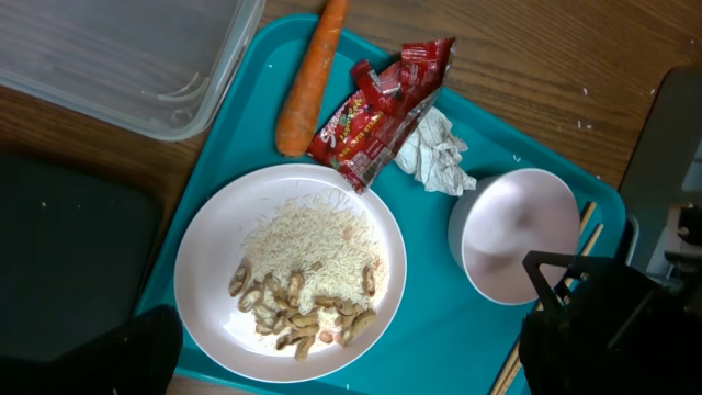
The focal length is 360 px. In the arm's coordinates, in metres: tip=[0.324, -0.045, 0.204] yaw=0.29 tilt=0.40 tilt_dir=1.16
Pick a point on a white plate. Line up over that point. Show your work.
White plate: at (211, 254)
Spot straight below the gripper: (285, 203)
Gap right in the picture: about -0.059 m
Gap up in the picture: about -0.039 m
Picture right, in the arm's axes = (cos(yaw), sin(yaw)) = (cos(0.29), sin(0.29)) = (0.958, 0.286)
Picture up, in the arm's axes = (-sin(yaw), cos(yaw)) = (-0.286, 0.958)
Move = gap right * picture right + gap up * picture up = -0.059 * (0.958, 0.286) + (-0.039) * (-0.286, 0.958) = (-0.045, -0.054) m
Goal = tip + move = (0.324, -0.045) + (-0.045, -0.054) = (0.279, -0.099) m
Length of the move = sqrt((-0.045)^2 + (-0.054)^2) = 0.070 m
Lined up to begin with (within 0.02 m)? 0.070 >= 0.02, so no
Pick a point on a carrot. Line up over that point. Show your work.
Carrot: at (298, 119)
Spot straight below the gripper: (285, 203)
Gap right in the picture: about 0.010 m
Gap up in the picture: about 0.065 m
Picture right, in the arm's axes = (cos(yaw), sin(yaw)) = (cos(0.29), sin(0.29)) = (0.958, 0.286)
Picture up, in the arm's axes = (-sin(yaw), cos(yaw)) = (-0.286, 0.958)
Move = gap right * picture right + gap up * picture up = 0.010 * (0.958, 0.286) + 0.065 * (-0.286, 0.958) = (-0.009, 0.065) m
Goal = tip + move = (0.324, -0.045) + (-0.009, 0.065) = (0.315, 0.020) m
Length of the move = sqrt((-0.009)^2 + 0.065^2) = 0.066 m
Lined up to begin with (within 0.02 m)? 0.066 >= 0.02, so no
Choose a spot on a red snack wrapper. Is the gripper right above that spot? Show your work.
Red snack wrapper: at (357, 143)
Spot straight below the gripper: (285, 203)
Gap right in the picture: about 0.057 m
Gap up in the picture: about 0.048 m
Picture right, in the arm's axes = (cos(yaw), sin(yaw)) = (cos(0.29), sin(0.29)) = (0.958, 0.286)
Picture up, in the arm's axes = (-sin(yaw), cos(yaw)) = (-0.286, 0.958)
Move = gap right * picture right + gap up * picture up = 0.057 * (0.958, 0.286) + 0.048 * (-0.286, 0.958) = (0.041, 0.062) m
Goal = tip + move = (0.324, -0.045) + (0.041, 0.062) = (0.365, 0.017) m
Length of the move = sqrt(0.041^2 + 0.062^2) = 0.074 m
Lined up (within 0.02 m)? 0.074 >= 0.02, so no
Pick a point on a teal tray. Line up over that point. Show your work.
Teal tray: at (440, 351)
Spot straight below the gripper: (285, 203)
Gap right in the picture: about 0.152 m
Gap up in the picture: about -0.159 m
Picture right, in the arm's axes = (cos(yaw), sin(yaw)) = (cos(0.29), sin(0.29)) = (0.958, 0.286)
Picture up, in the arm's axes = (-sin(yaw), cos(yaw)) = (-0.286, 0.958)
Move = gap right * picture right + gap up * picture up = 0.152 * (0.958, 0.286) + (-0.159) * (-0.286, 0.958) = (0.191, -0.109) m
Goal = tip + move = (0.324, -0.045) + (0.191, -0.109) = (0.515, -0.154) m
Length of the move = sqrt(0.191^2 + (-0.109)^2) = 0.220 m
Lined up to begin with (within 0.02 m)? 0.220 >= 0.02, so no
